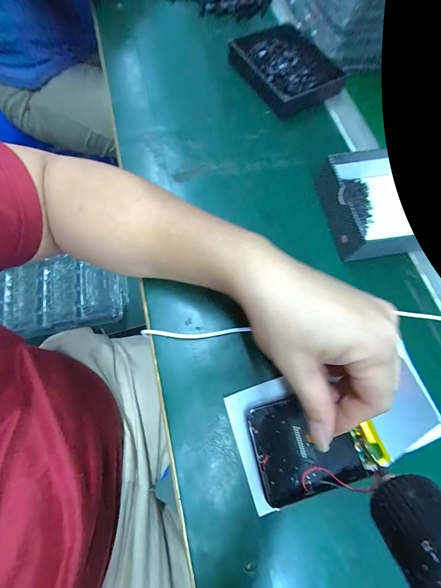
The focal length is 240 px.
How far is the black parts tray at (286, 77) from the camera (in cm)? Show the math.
Edges: (254, 32), (319, 105)
Real size ≈ 14.3 cm
Apparent size = sqrt((319 - 254)^2 + (105 - 32)^2) = 98 px
Depth = focal length * real size / apparent size = 240 * 14.3 / 98 = 35.0 cm
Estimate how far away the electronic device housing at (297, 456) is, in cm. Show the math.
Edges: (257, 469), (352, 436)
Real size ≈ 8.2 cm
Apparent size = sqrt((352 - 257)^2 + (469 - 436)^2) = 101 px
Depth = focal length * real size / apparent size = 240 * 8.2 / 101 = 19.5 cm
